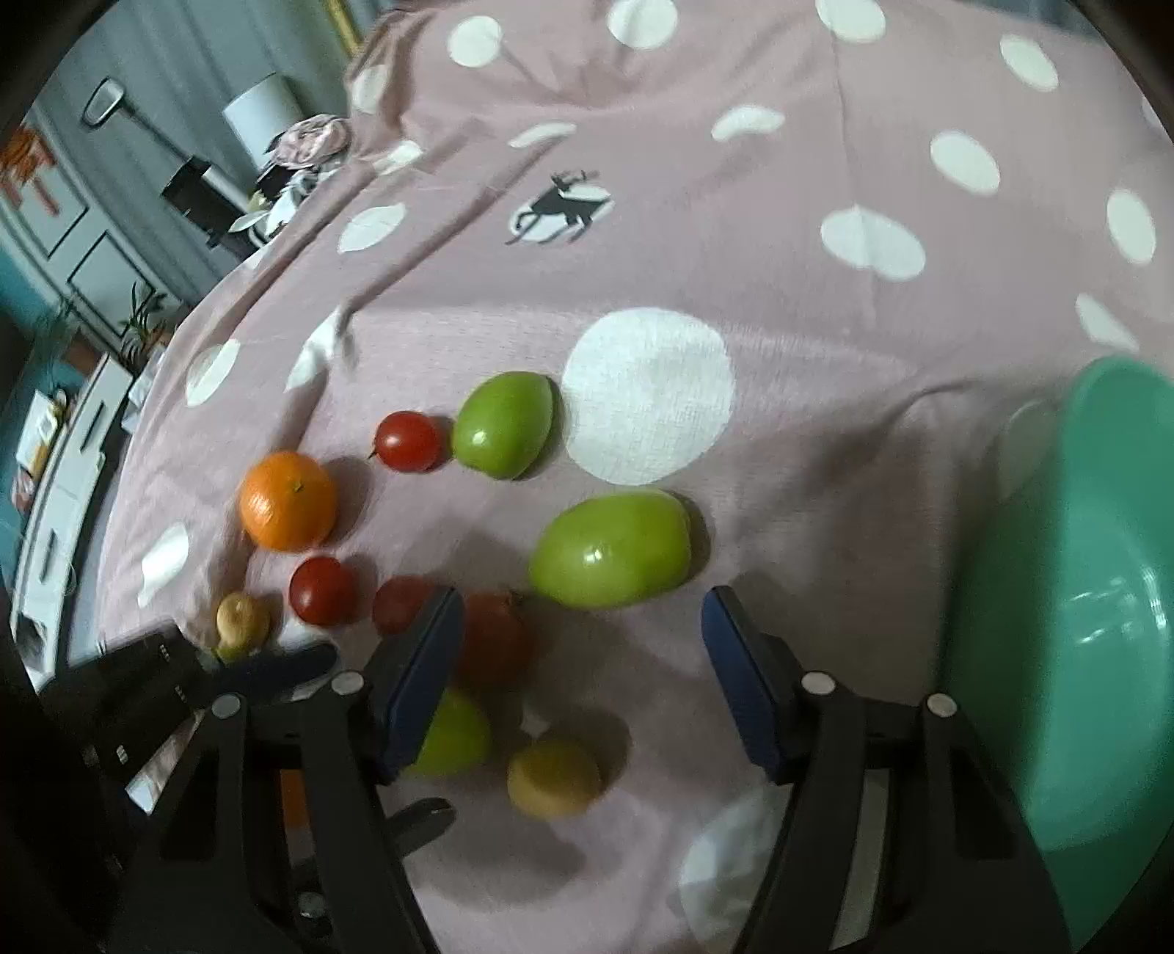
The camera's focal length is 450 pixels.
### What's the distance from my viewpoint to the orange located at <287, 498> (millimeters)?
153 mm

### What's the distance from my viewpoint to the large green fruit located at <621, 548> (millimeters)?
119 mm

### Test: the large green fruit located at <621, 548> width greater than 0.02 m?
yes

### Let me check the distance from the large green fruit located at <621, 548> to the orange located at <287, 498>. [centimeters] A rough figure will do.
14 cm

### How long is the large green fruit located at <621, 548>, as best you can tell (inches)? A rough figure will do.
2 in

